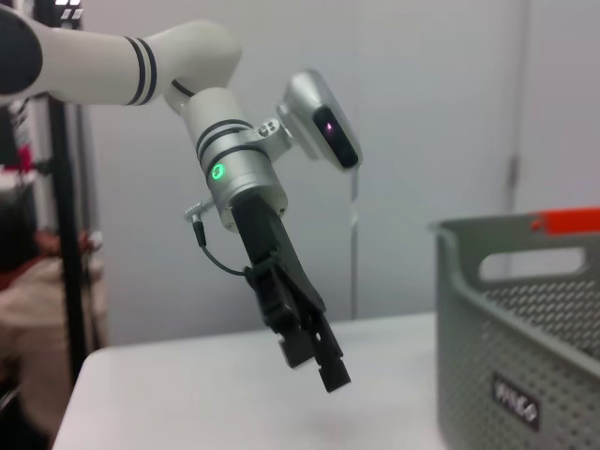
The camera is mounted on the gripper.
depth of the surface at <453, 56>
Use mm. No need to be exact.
~873 millimeters.

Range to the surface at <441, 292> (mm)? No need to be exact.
~497 millimeters.

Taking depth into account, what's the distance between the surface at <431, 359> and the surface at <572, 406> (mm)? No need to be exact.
~392 millimeters.

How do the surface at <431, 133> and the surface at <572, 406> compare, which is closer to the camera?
The surface at <572, 406>.

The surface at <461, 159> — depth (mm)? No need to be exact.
~904 millimeters.

